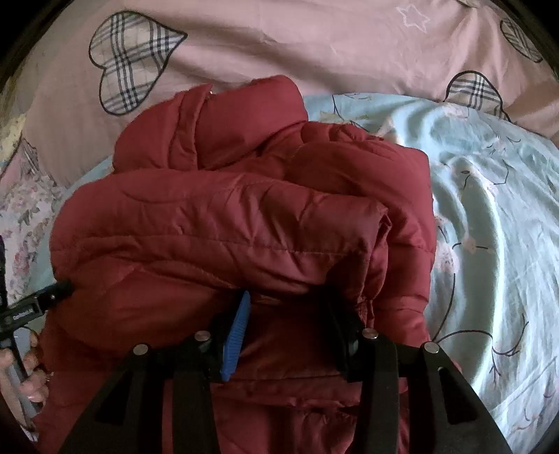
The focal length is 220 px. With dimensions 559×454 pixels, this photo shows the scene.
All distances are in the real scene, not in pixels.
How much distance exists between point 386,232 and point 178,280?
0.116 m

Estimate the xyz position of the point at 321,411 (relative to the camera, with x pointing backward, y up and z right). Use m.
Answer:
(-0.082, -0.087, 0.019)

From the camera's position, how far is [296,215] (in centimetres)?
9.8

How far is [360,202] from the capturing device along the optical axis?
9.7cm

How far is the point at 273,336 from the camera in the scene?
0.097 m

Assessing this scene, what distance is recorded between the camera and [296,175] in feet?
0.422

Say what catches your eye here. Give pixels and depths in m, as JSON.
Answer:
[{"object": "red quilted jacket", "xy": [227, 224], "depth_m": 0.103}, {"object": "pink quilt", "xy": [314, 56], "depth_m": 0.205}]

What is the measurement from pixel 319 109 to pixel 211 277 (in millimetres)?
247

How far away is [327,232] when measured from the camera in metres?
0.094

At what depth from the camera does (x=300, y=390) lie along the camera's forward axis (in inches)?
3.07

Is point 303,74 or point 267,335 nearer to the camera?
point 267,335

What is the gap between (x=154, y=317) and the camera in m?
0.103

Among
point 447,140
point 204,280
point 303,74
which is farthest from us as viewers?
point 303,74

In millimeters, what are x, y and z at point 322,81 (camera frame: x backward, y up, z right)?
(-239, 220, 55)

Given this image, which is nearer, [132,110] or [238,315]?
[238,315]

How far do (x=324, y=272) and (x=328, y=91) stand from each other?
27.7cm

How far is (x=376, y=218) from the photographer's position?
0.301 ft

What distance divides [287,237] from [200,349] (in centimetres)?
6.1
